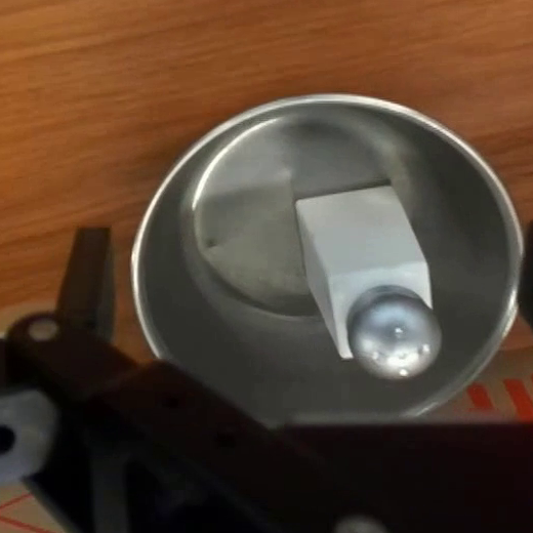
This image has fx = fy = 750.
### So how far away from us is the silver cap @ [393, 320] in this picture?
21.3 centimeters.

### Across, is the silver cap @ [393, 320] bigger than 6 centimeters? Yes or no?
No.

